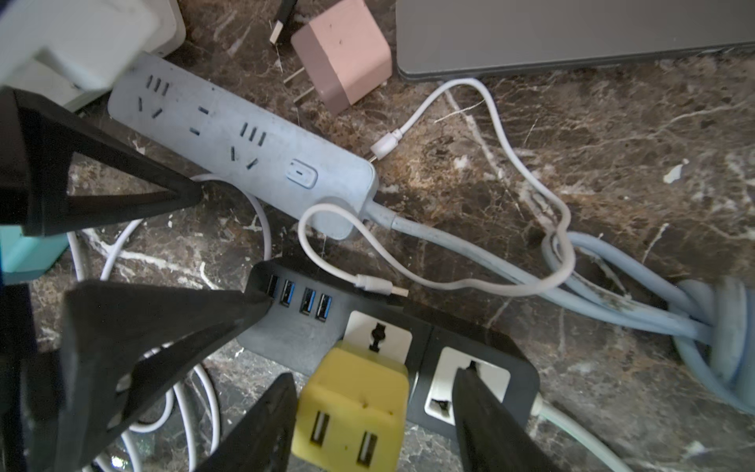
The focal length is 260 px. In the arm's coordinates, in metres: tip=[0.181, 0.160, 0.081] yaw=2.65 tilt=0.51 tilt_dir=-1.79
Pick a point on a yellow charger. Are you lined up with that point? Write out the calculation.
Yellow charger: pixel (350, 409)
Where the gripper would land: (389, 342)
Gap right in the picture ≈ -0.009 m
Gap up in the picture ≈ -0.007 m
Picture right, in the arm's axes = (cos(yaw), sin(yaw)) = (cos(2.65), sin(2.65)) = (-0.882, 0.472)
Picture up, in the arm's axes = (-sin(yaw), cos(yaw)) = (-0.472, -0.882)
Move = gap right × picture right + gap up × picture up = -0.009 × (-0.882, 0.472) + (-0.007) × (-0.472, -0.882) = (0.011, 0.002) m
Target = tip + move = (0.181, 0.160) + (0.011, 0.002) = (0.192, 0.162) m
Length of the move = √(0.011² + 0.002²) = 0.011 m
Lined up (within 0.02 m)? 0.011 < 0.02, so yes
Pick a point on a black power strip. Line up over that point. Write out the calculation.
Black power strip: pixel (294, 334)
Where the gripper would land: (389, 342)
Gap right in the picture ≈ -0.051 m
Gap up in the picture ≈ 0.001 m
Picture right, in the arm's axes = (cos(yaw), sin(yaw)) = (cos(2.65), sin(2.65)) = (-0.882, 0.472)
Picture up, in the arm's axes = (-sin(yaw), cos(yaw)) = (-0.472, -0.882)
Move = gap right × picture right + gap up × picture up = -0.051 × (-0.882, 0.472) + 0.001 × (-0.472, -0.882) = (0.045, -0.025) m
Target = tip + move = (0.181, 0.160) + (0.045, -0.025) = (0.226, 0.135) m
Length of the move = √(0.045² + (-0.025)²) = 0.051 m
Lined up before moving (within 0.02 m)? 0.051 ≥ 0.02, so no
